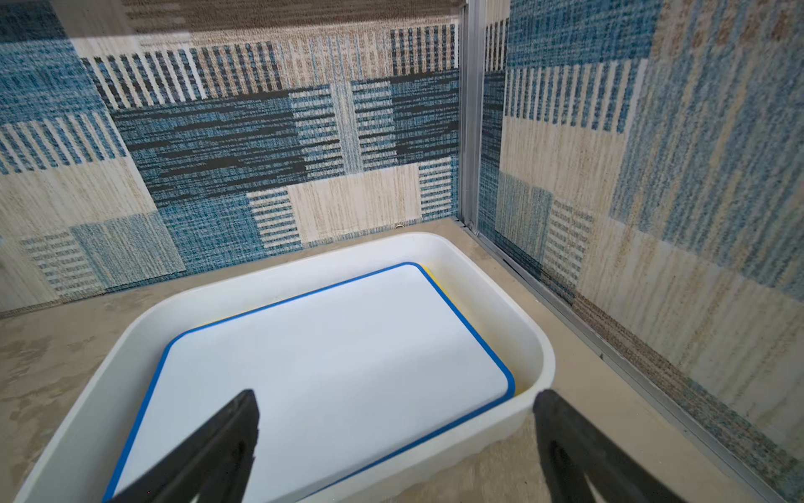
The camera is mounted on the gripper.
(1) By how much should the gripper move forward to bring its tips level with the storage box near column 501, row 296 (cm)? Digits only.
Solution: 16.2
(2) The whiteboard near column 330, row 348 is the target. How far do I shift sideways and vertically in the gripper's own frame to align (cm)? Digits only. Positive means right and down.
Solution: (-7.3, +13.3)
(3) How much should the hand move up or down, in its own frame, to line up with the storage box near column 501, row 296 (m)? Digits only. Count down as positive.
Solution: +0.071
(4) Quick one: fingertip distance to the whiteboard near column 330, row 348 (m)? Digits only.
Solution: 0.220
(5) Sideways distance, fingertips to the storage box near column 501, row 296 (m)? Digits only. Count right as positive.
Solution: +0.097
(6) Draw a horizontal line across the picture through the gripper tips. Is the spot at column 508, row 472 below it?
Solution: yes
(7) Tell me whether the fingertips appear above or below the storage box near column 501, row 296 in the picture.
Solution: below
